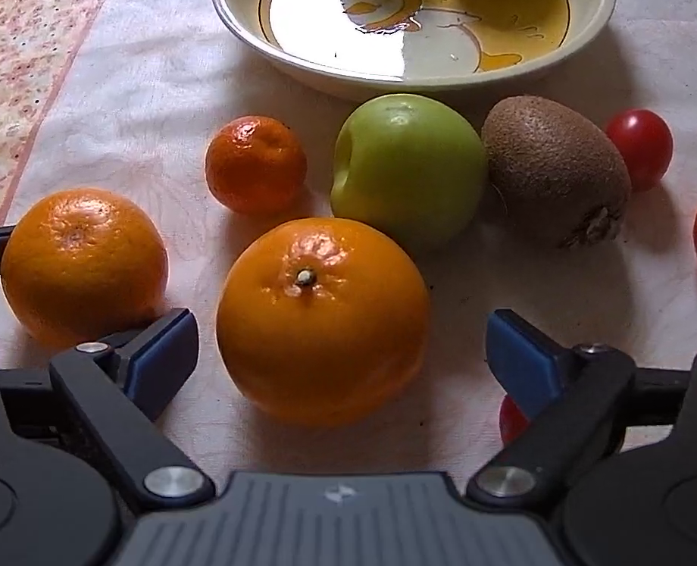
Which has the larger depth value, pixel (614,107) or pixel (451,228)?
=> pixel (614,107)
How far into the scene is pixel (245,168), counting from the camera? Give it in mm. No need to be exact.
=> 193
Between pixel (526,187) and pixel (545,502), what's closest to the camera?
=> pixel (545,502)
What distance separates pixel (273,179) from the camera? Give it in mm. No need to be exact.
=> 195
